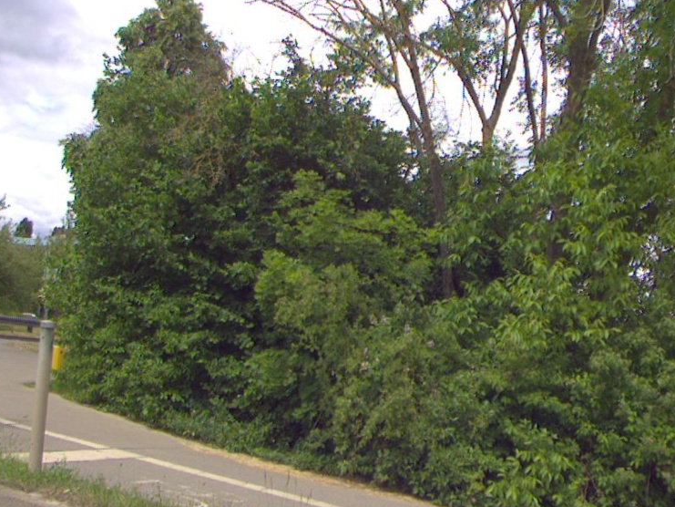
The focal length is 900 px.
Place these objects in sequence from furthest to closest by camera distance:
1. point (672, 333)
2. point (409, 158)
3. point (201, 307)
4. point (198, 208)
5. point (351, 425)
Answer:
point (409, 158)
point (198, 208)
point (201, 307)
point (351, 425)
point (672, 333)

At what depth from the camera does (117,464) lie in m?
9.67

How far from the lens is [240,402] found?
40.9 ft

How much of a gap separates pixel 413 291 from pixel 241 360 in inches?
128

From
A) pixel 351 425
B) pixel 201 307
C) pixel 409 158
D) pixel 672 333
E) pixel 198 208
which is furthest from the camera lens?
pixel 409 158

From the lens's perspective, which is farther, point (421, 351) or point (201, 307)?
point (201, 307)

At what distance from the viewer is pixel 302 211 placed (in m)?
12.3

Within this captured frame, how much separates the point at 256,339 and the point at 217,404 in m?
1.81

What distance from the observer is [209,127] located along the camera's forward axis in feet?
47.8

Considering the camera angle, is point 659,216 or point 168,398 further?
point 168,398

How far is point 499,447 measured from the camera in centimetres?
1063

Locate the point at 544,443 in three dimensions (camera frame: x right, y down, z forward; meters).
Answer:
(2.32, 2.05, 9.83)

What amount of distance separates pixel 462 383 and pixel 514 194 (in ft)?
12.7

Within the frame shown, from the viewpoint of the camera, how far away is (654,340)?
33.1 ft

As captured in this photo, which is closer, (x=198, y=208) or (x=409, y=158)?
(x=198, y=208)

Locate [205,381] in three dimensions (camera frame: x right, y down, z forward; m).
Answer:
(-1.98, 1.86, 13.51)

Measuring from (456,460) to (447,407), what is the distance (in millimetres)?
655

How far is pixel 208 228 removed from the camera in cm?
1394

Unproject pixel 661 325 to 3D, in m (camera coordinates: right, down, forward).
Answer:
(3.68, 0.79, 10.03)

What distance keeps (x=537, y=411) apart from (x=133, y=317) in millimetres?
6624

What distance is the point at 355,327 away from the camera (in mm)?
12182

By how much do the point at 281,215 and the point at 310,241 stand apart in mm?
1514

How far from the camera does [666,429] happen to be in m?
9.63
